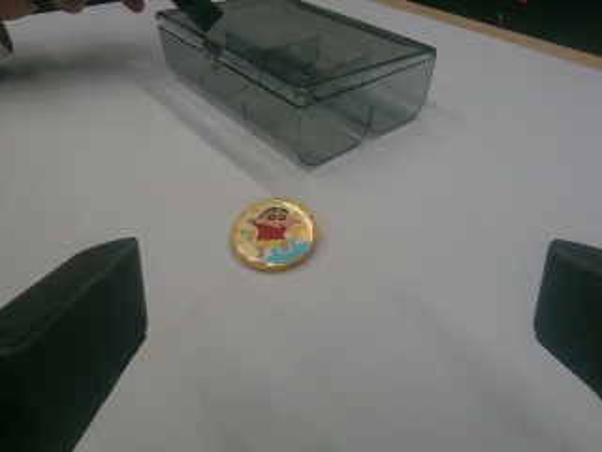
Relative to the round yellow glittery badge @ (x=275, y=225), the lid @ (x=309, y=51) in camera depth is farther.
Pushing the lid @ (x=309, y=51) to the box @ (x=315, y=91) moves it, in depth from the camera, closer
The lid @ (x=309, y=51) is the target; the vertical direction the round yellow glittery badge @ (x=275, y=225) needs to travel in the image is up.
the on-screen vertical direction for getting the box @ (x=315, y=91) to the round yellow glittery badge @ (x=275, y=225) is down
